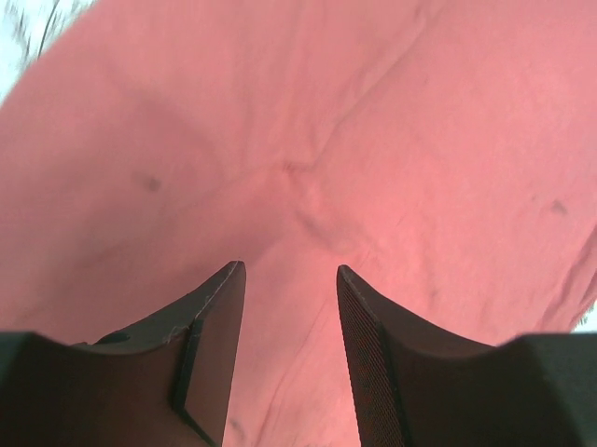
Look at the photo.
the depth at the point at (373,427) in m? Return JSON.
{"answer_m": 0.082}
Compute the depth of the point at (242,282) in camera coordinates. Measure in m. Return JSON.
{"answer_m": 0.148}
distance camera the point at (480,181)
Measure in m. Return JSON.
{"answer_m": 0.233}
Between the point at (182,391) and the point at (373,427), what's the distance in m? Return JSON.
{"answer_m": 0.044}
